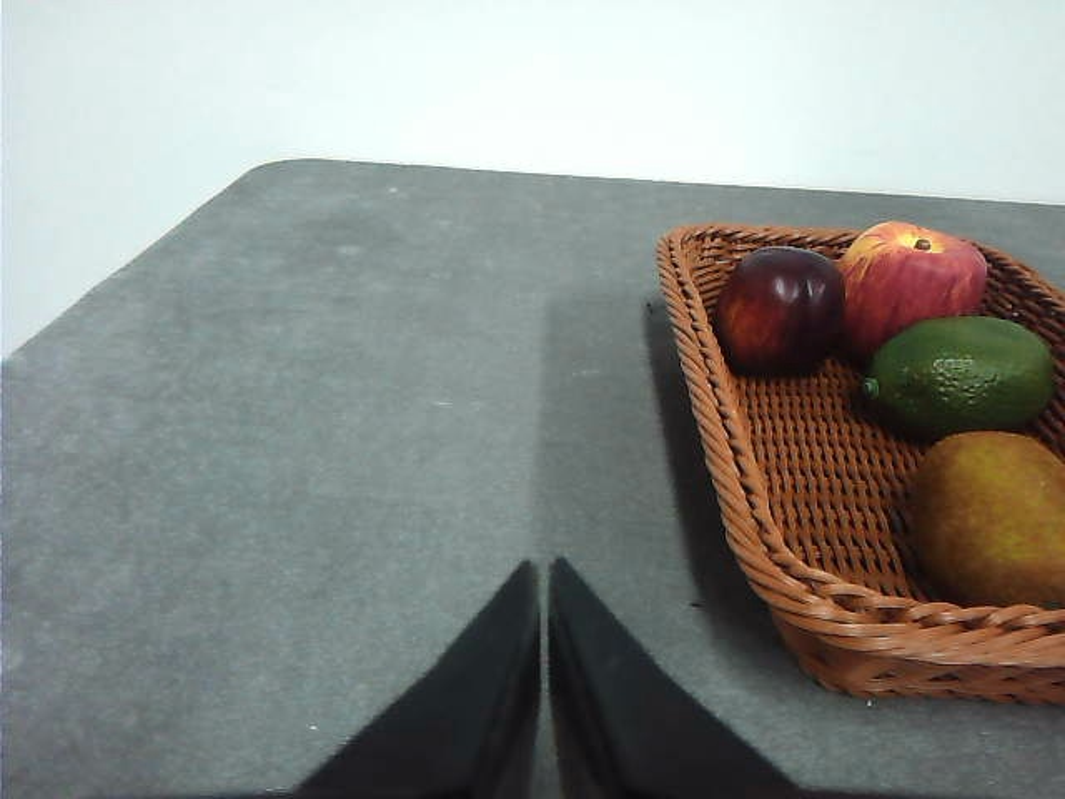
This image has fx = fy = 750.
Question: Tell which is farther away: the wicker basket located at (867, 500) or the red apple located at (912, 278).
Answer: the red apple

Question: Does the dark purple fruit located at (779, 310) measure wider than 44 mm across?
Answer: yes

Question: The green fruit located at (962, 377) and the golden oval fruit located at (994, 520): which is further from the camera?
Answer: the green fruit

